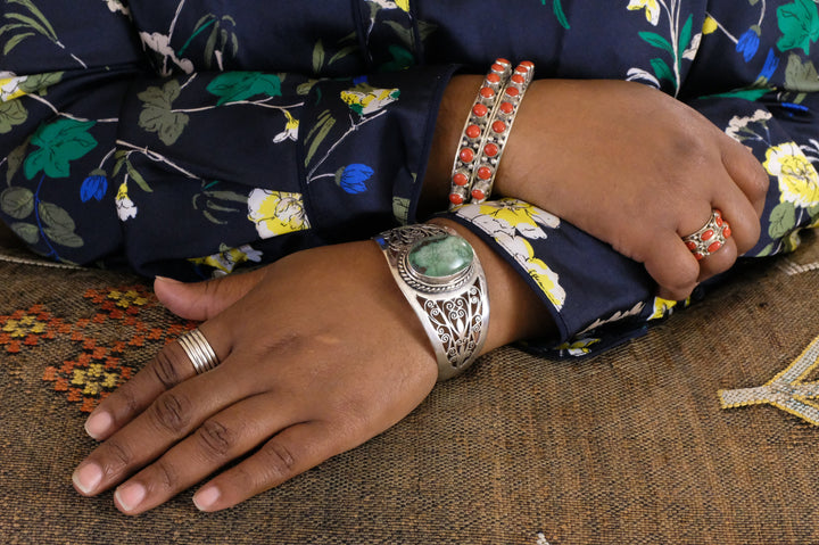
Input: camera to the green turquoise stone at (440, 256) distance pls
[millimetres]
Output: Approximately 393 mm
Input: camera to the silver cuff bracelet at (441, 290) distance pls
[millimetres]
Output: Approximately 393 mm
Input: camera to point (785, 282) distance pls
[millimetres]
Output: Approximately 476 mm
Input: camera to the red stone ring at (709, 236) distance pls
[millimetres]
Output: Approximately 428 mm
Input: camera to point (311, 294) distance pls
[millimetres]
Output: Approximately 409 mm
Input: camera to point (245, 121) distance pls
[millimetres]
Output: Approximately 458 mm
